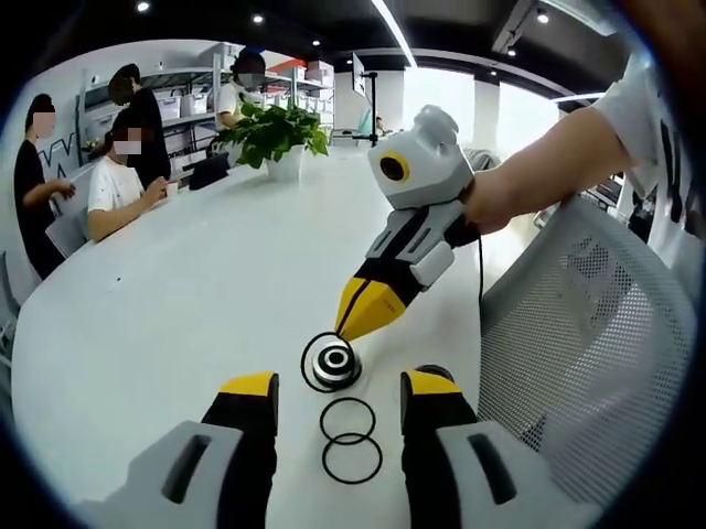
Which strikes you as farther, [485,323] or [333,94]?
[333,94]

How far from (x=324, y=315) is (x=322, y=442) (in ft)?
0.463

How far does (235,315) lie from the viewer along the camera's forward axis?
10.01 inches

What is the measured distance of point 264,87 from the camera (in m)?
2.461

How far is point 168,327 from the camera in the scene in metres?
0.228

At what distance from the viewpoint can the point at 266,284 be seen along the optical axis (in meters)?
0.303

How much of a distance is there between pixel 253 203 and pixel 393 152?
534 millimetres

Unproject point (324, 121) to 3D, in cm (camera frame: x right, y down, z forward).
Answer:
(-46.3, -265.5, 358.2)

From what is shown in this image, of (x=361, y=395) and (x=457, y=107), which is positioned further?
(x=457, y=107)

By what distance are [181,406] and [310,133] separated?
0.793 metres

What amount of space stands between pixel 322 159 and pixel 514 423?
1327mm

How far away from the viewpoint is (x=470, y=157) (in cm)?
73.9

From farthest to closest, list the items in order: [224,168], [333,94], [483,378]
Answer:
[333,94] → [224,168] → [483,378]

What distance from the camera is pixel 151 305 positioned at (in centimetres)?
25.6

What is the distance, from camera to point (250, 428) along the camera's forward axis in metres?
0.062

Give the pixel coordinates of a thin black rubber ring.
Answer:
(306, 365)

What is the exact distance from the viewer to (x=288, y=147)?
66.6 cm

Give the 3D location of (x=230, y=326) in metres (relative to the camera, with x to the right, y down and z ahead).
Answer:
(-0.140, 0.066, 0.240)
